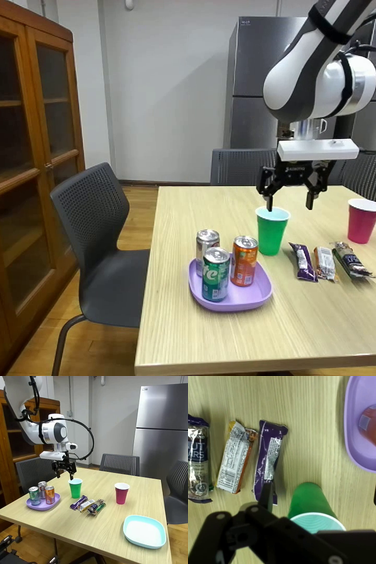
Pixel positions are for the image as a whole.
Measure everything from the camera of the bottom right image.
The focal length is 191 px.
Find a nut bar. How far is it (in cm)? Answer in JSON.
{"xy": [196, 459], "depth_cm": 30.7}
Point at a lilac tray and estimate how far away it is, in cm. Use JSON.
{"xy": [367, 466], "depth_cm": 31.8}
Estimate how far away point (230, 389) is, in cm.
29.8
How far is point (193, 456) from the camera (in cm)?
30.4
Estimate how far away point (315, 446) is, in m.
0.33
